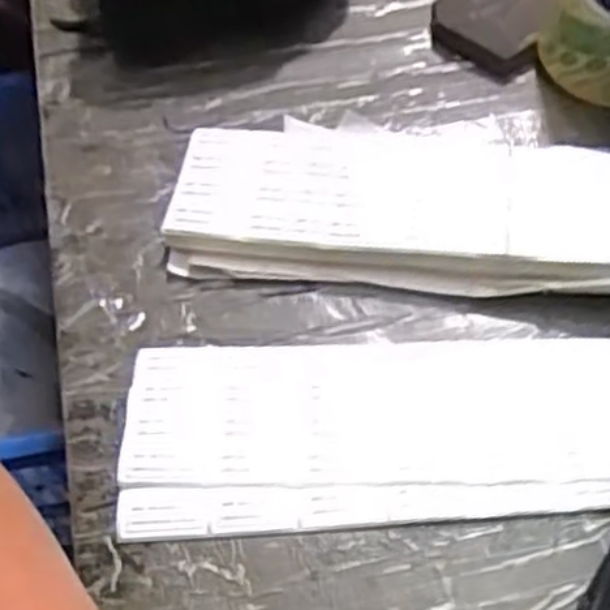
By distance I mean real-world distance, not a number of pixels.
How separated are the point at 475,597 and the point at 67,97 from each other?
0.401 metres

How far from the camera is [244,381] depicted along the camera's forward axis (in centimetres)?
48.3

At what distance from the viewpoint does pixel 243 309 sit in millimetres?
514

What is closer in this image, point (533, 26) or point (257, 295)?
point (257, 295)

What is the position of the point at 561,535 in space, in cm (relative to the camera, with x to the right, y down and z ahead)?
(12.1, 10.9, 42.8)

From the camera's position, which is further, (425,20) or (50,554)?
(425,20)

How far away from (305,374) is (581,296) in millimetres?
156

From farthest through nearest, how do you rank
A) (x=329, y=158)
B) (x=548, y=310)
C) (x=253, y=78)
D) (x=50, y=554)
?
(x=253, y=78), (x=329, y=158), (x=548, y=310), (x=50, y=554)

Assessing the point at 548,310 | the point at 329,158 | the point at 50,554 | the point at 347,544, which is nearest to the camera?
the point at 50,554

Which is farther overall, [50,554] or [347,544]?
[347,544]

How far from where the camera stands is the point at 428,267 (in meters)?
0.511

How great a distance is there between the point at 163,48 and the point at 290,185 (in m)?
0.165

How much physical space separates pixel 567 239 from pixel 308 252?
0.141 m

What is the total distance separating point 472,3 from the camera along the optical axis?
631 millimetres

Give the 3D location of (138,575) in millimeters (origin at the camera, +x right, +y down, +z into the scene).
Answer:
(-77, 125, 428)

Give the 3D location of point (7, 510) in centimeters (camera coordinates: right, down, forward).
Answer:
(-10.5, 7.3, 33.4)

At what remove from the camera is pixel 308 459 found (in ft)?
1.491

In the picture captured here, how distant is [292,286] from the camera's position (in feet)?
1.709

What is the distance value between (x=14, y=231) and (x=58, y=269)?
1.612ft

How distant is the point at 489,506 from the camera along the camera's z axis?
438 millimetres

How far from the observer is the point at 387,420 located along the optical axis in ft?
1.526

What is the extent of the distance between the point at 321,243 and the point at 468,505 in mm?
168

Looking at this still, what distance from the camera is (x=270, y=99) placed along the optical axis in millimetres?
611
